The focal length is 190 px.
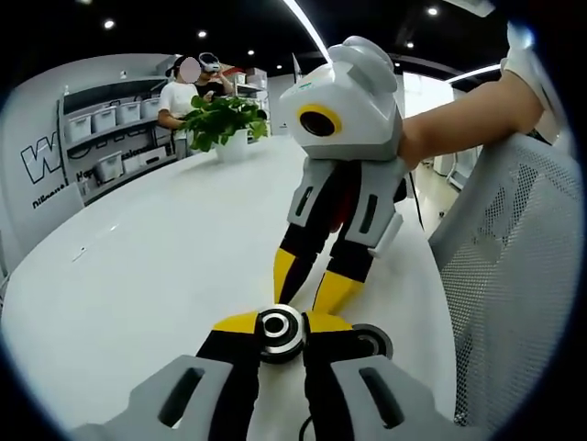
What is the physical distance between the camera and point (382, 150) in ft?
0.343

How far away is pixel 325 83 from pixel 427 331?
0.191 meters

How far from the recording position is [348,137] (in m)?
0.107

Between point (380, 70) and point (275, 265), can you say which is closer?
point (380, 70)

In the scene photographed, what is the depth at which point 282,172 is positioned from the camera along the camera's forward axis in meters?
0.521

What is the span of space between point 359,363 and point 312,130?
0.128 metres

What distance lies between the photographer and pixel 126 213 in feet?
1.211

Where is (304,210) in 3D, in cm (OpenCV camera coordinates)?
(1.1, -1.0, 15.1)

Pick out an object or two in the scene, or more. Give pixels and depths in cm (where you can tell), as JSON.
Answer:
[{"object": "metal wheel", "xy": [280, 333], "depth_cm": 11.2}, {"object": "mesh chair", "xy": [514, 258]}, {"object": "green plant", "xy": [221, 119], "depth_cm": 62.3}]

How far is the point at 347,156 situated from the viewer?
130 millimetres

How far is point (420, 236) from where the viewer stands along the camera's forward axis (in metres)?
0.223

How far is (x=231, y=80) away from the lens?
2836mm

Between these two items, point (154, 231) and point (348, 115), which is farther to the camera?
point (154, 231)

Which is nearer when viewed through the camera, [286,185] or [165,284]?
[165,284]

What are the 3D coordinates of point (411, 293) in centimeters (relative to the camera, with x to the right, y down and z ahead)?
(11.4, 6.5, 14.8)

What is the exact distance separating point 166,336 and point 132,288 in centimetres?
9.3

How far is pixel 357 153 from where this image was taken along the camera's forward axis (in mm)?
120

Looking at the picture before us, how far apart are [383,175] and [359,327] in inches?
4.07
